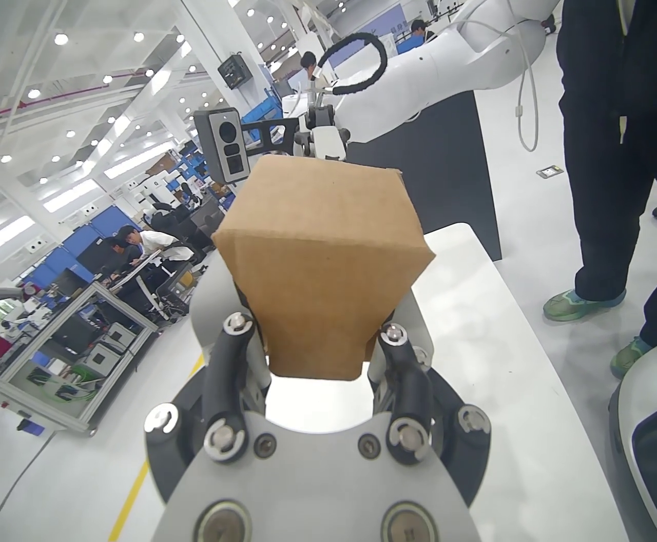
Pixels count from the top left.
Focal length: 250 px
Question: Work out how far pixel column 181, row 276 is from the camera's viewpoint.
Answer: The camera sees pixel column 181, row 276 at a depth of 2.9 m.

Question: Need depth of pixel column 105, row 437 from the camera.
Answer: The picture puts pixel column 105, row 437 at a depth of 2.0 m.

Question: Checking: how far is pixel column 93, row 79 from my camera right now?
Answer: The range from the camera to pixel column 93, row 79 is 4.9 m.

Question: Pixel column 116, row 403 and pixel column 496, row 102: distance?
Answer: Pixel column 116, row 403 and pixel column 496, row 102 sit about 5.3 m from each other.

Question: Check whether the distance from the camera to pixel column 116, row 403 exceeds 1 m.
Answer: Yes.

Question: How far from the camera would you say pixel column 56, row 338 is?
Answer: Seen from the camera, pixel column 56, row 338 lies at a depth of 2.5 m.

